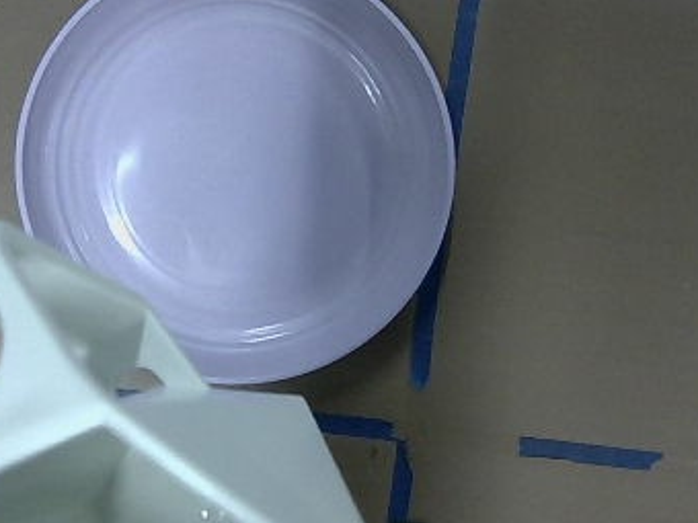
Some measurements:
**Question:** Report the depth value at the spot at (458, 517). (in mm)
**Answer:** 484

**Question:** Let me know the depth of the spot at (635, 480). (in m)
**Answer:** 0.492

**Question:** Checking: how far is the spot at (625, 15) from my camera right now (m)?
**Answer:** 0.467

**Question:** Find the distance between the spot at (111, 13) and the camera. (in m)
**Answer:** 0.425

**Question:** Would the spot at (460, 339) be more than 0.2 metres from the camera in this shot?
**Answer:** yep

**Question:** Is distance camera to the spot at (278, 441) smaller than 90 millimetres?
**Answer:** nope

